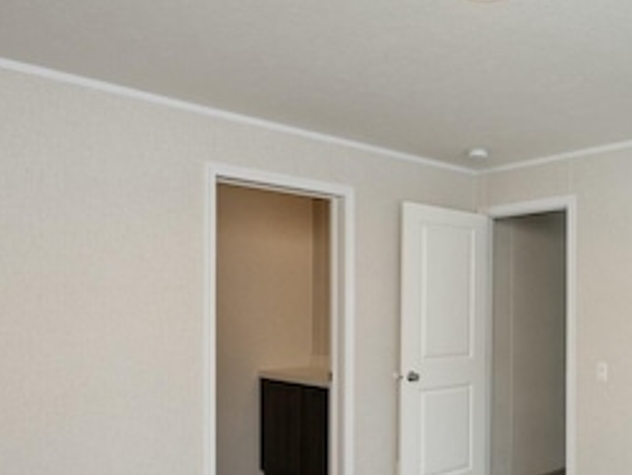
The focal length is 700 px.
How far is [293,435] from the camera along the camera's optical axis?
5160 millimetres

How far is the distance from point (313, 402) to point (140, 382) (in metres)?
1.63

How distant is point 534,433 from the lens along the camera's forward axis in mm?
5151

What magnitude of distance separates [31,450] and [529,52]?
2.63 meters

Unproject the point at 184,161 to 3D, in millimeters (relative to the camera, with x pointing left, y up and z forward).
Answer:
(578, 352, 3794)

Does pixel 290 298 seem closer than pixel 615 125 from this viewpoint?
No

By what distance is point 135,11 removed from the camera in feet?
8.76

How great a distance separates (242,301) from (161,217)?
6.53ft

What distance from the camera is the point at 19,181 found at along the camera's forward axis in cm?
339

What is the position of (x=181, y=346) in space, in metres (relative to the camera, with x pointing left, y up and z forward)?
(0.60, -0.56, 3.71)

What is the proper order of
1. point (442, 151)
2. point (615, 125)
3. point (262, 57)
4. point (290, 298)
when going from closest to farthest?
point (262, 57)
point (615, 125)
point (442, 151)
point (290, 298)

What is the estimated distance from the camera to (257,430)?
5593 millimetres

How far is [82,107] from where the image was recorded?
3561mm

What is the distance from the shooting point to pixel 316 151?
420 cm

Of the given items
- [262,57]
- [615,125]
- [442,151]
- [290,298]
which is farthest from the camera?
[290,298]

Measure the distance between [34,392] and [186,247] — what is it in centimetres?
92

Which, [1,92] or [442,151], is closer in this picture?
[1,92]

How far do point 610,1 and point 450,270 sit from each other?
2608 mm

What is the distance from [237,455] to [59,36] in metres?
3.42

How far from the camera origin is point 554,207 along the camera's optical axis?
4.33 metres

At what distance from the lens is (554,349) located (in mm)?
5301

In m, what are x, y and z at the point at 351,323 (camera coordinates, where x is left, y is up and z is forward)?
(-0.25, -0.53, 4.26)
